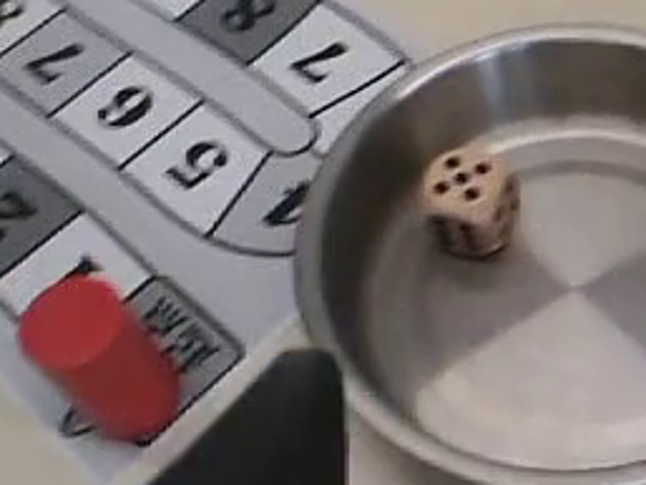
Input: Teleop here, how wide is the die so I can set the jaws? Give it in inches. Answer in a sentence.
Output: That'd be about 1.4 inches.
